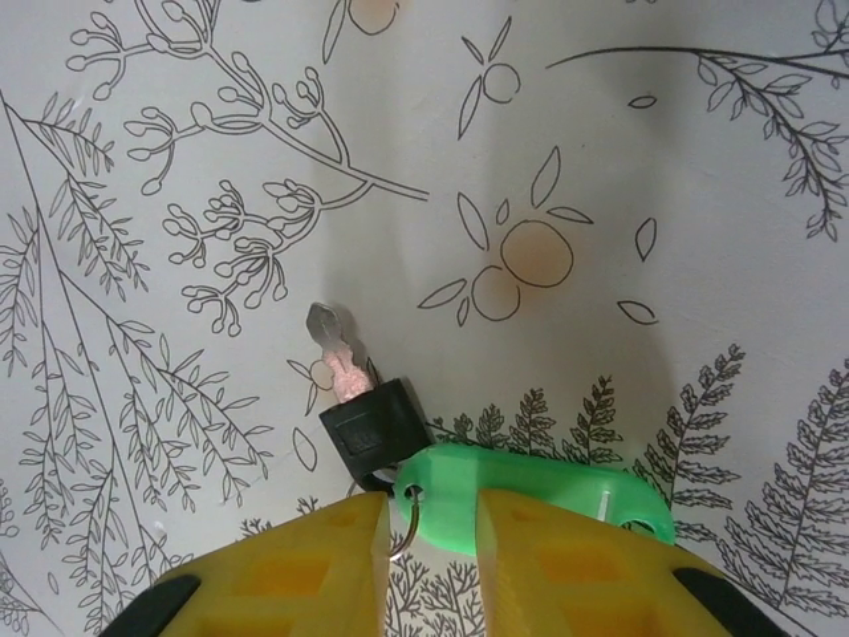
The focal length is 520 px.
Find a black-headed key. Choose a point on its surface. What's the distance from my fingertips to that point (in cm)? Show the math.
Where the fingertips would meet: pixel (434, 515), depth: about 9.3 cm
Black-headed key: pixel (376, 427), depth: about 9.8 cm
Ahead = object depth - fingertip depth = 9.8 - 9.3 = 0.5 cm
Right of the fingertips: about -1.1 cm
Down from the fingertips: about -1.5 cm
Total distance = sqrt(ahead^2 + right^2 + down^2) = sqrt(0.5^2 + (-1.1)^2 + (-1.5)^2) = 1.9 cm
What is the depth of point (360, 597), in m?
0.060
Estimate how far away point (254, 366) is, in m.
0.108
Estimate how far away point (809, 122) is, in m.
0.078
